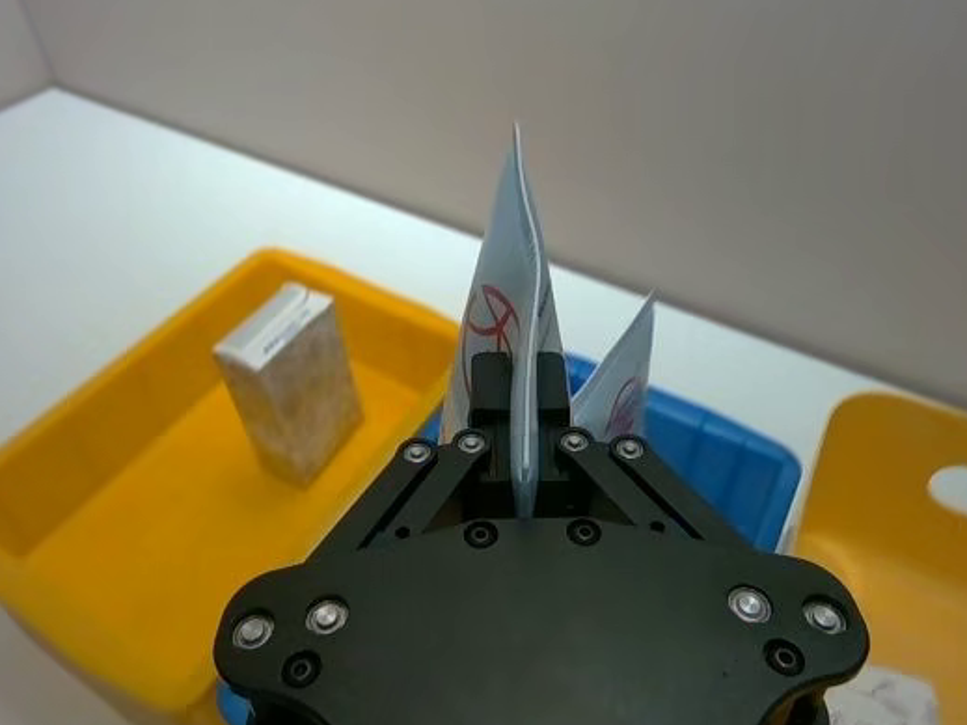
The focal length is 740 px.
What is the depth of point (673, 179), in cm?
48.0
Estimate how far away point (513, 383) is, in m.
0.17
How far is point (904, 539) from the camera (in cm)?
37.0
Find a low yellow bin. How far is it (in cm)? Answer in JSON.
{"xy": [114, 524], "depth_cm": 40.6}
